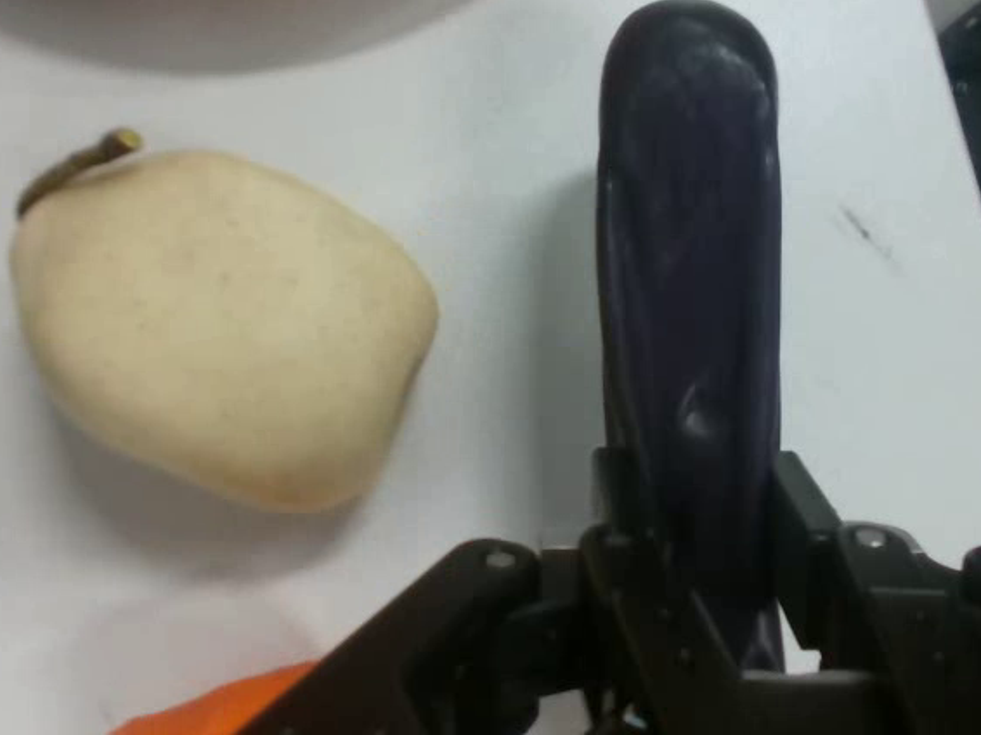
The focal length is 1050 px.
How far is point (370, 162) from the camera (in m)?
0.26
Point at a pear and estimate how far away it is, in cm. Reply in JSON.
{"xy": [217, 354], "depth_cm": 19.2}
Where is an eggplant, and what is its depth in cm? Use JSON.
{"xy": [688, 319], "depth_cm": 17.4}
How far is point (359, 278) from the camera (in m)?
0.20
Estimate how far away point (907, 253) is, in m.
0.26
